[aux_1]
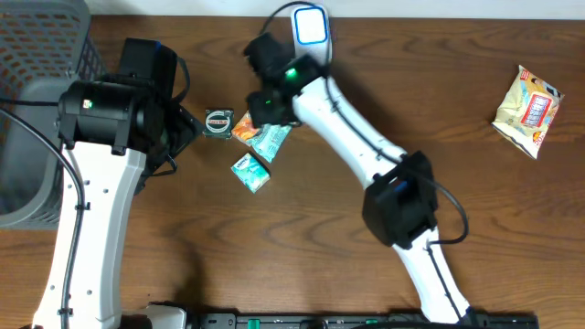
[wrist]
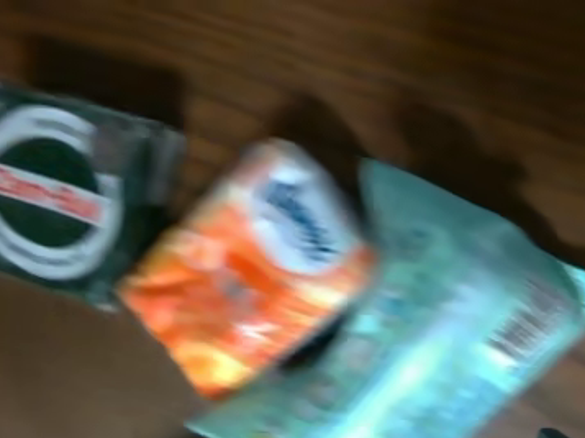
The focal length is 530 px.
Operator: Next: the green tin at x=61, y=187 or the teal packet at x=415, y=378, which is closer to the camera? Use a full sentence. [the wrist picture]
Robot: Looking at the green tin at x=61, y=187 and the teal packet at x=415, y=378, what sits nearer the lens is the teal packet.
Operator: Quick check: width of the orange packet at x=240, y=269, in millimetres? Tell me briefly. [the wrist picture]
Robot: For the orange packet at x=240, y=269, the width is 73 mm.
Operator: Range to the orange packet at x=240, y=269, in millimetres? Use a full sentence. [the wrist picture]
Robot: In camera coordinates, the orange packet at x=240, y=269 has a depth of 159 mm.
